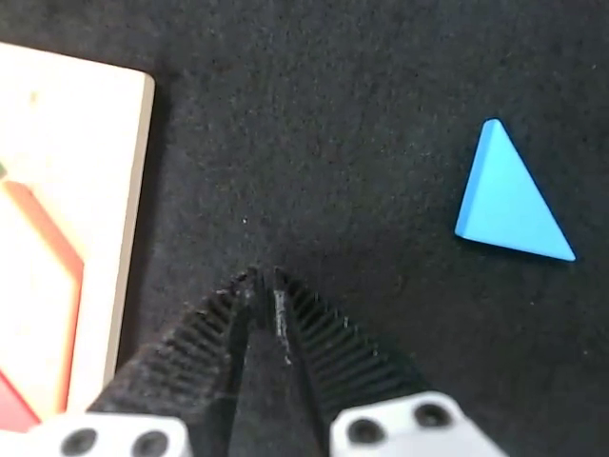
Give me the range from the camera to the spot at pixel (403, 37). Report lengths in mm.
Depth: 126 millimeters.
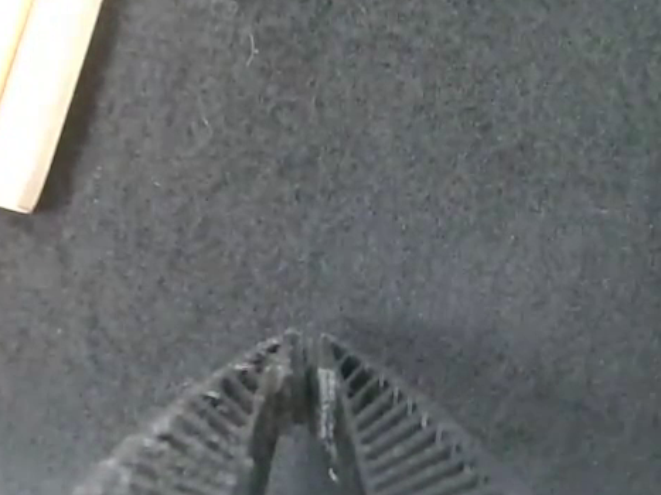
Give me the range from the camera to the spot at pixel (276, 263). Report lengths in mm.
Depth: 154 millimeters.
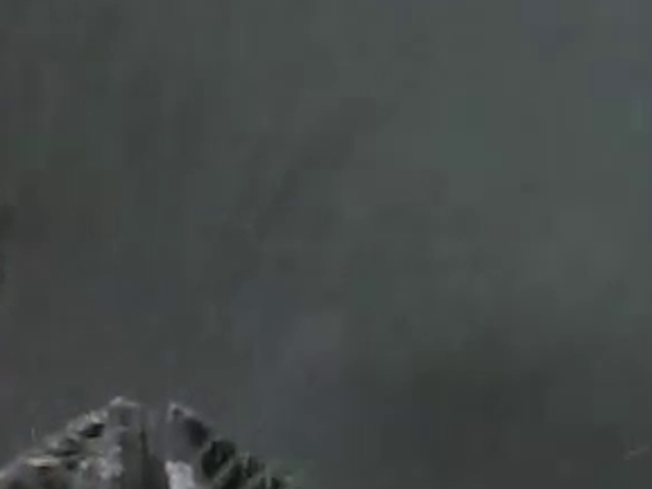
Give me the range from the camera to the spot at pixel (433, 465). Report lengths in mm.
Depth: 220 millimeters.
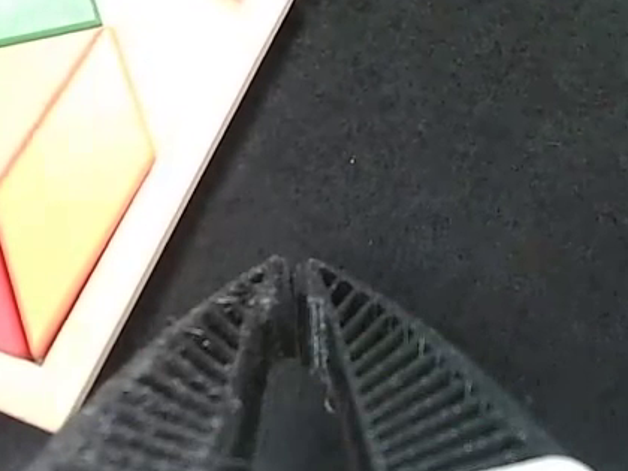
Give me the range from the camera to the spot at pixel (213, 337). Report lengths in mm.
Depth: 115 millimeters.
